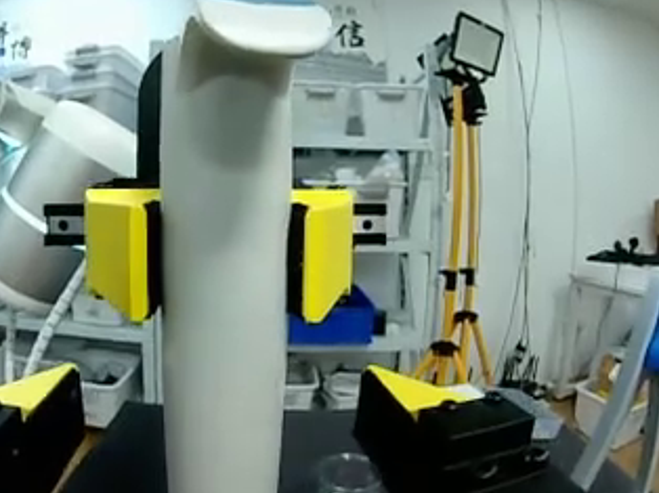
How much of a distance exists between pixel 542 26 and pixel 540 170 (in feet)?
3.240

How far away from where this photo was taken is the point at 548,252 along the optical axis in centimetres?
255.4

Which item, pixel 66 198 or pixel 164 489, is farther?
pixel 164 489

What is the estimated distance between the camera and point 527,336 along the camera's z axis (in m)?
2.520

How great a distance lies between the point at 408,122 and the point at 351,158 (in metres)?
0.387

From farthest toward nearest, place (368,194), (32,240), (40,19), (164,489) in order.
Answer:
(40,19), (368,194), (164,489), (32,240)

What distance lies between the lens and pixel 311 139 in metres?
1.761

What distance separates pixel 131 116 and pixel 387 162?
1.181 meters

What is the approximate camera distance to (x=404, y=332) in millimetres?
1967

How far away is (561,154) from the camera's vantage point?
253.3 cm

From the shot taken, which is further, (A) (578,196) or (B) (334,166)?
(A) (578,196)

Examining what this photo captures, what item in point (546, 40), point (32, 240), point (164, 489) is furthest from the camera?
point (546, 40)

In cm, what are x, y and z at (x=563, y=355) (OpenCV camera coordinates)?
(149.0, 67.7, 242.9)

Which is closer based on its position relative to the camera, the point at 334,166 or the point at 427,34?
the point at 334,166

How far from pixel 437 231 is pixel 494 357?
45.85 inches

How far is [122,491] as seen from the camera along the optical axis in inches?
15.72

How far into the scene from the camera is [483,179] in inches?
95.96

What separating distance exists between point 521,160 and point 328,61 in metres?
1.281

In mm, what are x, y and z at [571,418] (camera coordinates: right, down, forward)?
(1411, 952, 2085)

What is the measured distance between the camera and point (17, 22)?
6.474 feet

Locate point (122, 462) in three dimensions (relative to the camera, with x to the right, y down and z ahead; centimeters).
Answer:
(-23.9, 27.6, 45.9)

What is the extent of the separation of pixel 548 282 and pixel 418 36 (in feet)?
5.481

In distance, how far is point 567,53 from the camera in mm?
2515
